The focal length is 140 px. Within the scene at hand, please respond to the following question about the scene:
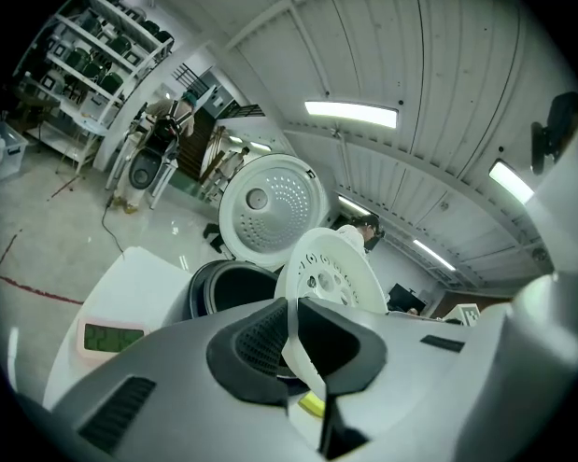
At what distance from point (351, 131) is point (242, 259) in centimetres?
257.6

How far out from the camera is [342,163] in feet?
9.589

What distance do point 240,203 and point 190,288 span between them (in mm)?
175

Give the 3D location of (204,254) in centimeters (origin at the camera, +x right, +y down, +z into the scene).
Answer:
(-121.0, 33.8, 185.8)

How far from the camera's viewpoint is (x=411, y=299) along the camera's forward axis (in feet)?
10.764

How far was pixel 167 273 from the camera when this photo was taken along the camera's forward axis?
0.354 metres

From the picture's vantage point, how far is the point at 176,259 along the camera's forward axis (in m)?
1.390

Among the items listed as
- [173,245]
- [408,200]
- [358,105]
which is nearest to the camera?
[358,105]

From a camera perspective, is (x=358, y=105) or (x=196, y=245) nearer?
(x=358, y=105)

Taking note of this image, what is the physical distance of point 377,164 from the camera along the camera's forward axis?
2156mm

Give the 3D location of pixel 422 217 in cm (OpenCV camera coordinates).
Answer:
(282.6, -27.1, 230.7)

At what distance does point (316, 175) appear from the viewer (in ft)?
1.081

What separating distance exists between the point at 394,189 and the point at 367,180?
643 millimetres

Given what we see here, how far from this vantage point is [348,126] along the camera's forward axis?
1839 mm

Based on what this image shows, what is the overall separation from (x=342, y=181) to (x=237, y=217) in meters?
3.955

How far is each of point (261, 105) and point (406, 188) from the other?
3.221 metres

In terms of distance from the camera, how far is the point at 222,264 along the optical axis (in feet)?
0.817

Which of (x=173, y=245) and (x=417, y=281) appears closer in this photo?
(x=173, y=245)

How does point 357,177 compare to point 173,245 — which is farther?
point 357,177

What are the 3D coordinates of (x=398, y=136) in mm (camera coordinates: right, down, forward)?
(1448, -1257, 1373)

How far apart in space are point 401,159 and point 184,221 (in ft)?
11.393

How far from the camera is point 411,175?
1739mm

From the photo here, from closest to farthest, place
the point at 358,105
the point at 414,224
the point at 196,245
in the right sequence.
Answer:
the point at 358,105 → the point at 196,245 → the point at 414,224
